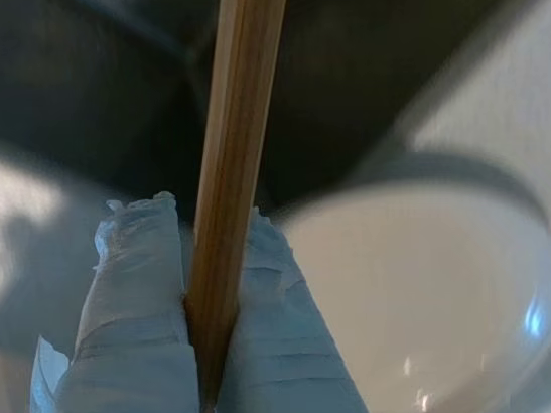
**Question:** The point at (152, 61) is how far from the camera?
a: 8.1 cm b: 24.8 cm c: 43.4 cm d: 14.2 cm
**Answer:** c

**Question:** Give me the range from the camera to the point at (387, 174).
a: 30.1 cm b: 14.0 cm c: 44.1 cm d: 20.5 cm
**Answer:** a

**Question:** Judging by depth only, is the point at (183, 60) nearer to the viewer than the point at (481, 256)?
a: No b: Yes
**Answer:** a

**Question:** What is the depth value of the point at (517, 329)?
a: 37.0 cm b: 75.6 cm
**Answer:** a

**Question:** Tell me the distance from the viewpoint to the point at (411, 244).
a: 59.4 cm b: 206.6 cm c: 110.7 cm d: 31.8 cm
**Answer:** d

